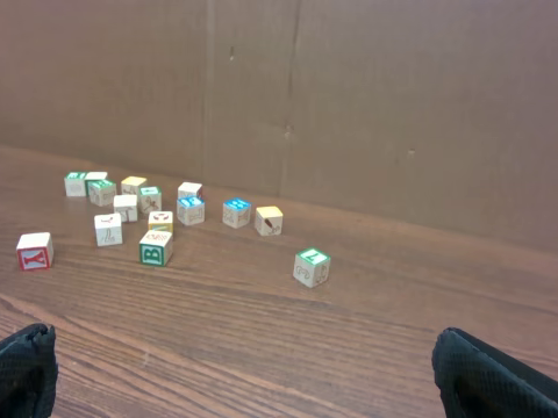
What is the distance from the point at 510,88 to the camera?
511 millimetres

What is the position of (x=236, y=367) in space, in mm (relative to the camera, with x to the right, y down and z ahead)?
(-36, 135, 318)

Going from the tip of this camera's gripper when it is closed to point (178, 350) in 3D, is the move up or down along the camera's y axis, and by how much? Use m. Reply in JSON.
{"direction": "down", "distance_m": 0.090}

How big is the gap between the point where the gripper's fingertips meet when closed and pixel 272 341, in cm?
26.9

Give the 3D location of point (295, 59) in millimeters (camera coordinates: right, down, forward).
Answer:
(25, -224, 567)

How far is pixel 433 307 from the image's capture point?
0.422m

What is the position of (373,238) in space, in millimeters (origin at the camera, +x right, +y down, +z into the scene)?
(135, 42, 552)

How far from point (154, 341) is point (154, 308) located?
0.154ft

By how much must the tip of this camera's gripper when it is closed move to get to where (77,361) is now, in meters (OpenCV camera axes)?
(-0.161, 0.093, 0.207)

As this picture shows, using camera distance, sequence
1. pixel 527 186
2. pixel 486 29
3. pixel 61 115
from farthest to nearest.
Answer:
1. pixel 61 115
2. pixel 527 186
3. pixel 486 29

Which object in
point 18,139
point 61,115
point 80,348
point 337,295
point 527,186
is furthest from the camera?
point 18,139

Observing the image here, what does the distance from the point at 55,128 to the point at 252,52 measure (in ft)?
1.563

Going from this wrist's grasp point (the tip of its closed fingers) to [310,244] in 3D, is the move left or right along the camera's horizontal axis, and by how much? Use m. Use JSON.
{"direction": "right", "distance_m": 0.049}

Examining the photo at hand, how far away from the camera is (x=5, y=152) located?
0.738 meters

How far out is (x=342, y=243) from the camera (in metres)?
0.532

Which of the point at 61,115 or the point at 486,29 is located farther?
the point at 61,115

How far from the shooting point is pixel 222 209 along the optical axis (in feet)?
1.931

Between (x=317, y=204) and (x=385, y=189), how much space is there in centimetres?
11.0

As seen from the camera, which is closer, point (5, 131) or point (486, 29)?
point (486, 29)

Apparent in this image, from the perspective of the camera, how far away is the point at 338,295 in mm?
423

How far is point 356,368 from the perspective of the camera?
0.331 m

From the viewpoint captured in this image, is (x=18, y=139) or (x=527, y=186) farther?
(x=18, y=139)

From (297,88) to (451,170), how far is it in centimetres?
26.0

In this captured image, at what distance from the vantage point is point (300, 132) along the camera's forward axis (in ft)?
1.997

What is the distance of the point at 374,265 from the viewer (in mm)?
489

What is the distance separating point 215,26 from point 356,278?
0.432m

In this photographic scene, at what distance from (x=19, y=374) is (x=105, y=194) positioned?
52.4 cm
